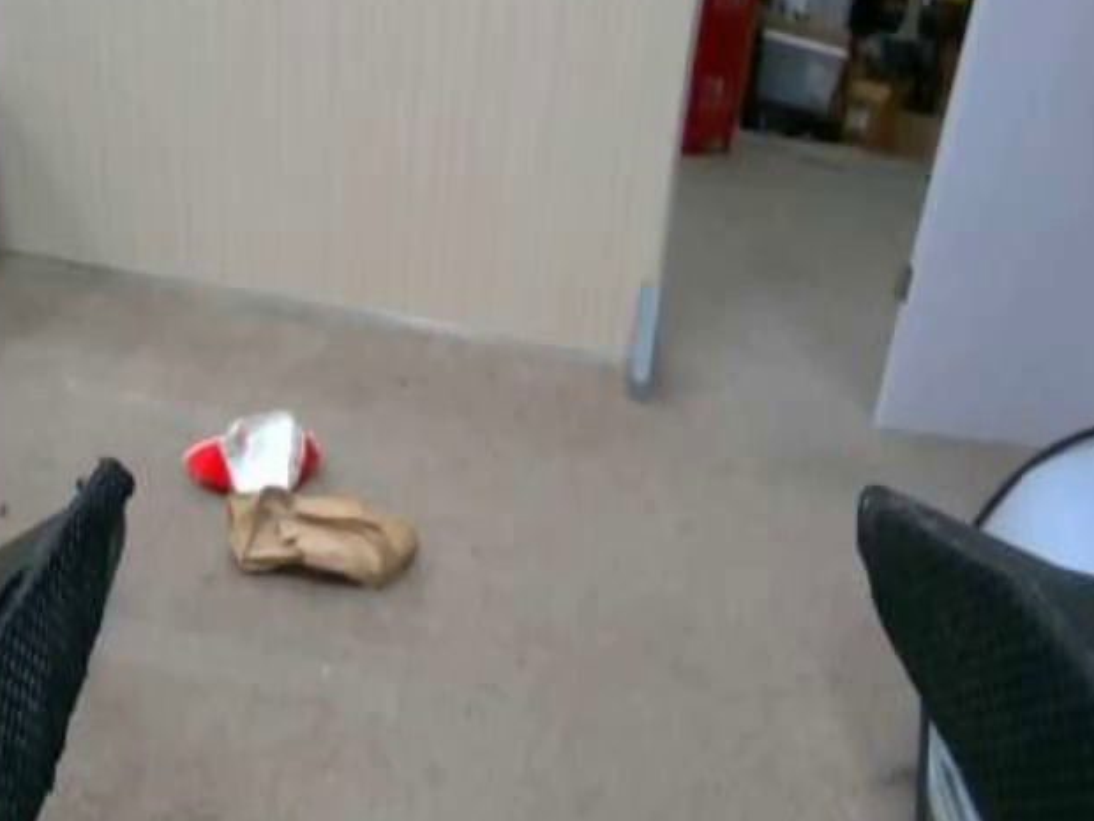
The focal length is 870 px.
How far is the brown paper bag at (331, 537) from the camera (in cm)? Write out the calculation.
Real size ≈ 20.1 cm
Edge pixels: (228, 525), (418, 548)
Size in pixels = √((418 - 228)² + (548 - 525)²) = 191 px
Distance = focal length × real size / size in pixels = 870 × 20.1 / 191 = 91.6 cm
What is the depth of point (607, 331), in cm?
149.7
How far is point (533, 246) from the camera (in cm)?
147.1
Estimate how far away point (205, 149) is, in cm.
150.6
